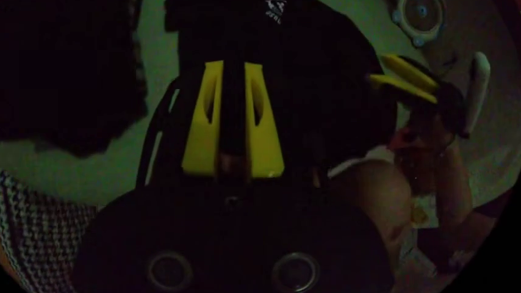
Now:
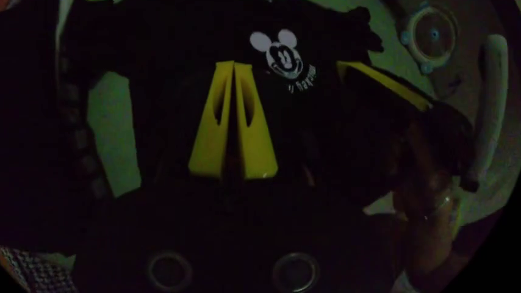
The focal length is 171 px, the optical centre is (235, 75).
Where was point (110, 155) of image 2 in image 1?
[154, 57]
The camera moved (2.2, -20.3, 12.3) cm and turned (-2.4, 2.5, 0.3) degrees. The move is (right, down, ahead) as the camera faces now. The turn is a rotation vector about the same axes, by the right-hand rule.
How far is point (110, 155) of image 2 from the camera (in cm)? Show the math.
Match in image 1: (154, 57)
Lens distortion: too large to triangulate
Depth by eye ≈ 24.4 cm
